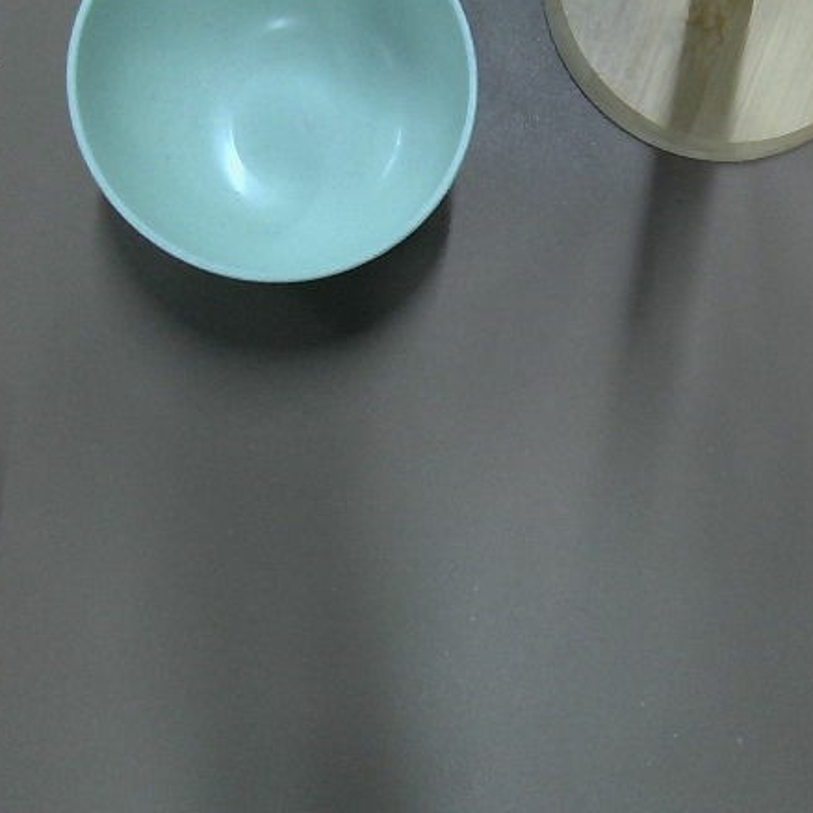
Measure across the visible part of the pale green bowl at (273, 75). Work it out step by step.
Real size ≈ 13.2 cm
Edge pixels: (69, 102), (474, 102)
Size in pixels = 474 − 69 = 405 px
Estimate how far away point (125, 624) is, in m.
0.334
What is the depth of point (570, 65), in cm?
34.4
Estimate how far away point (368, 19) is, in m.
0.319
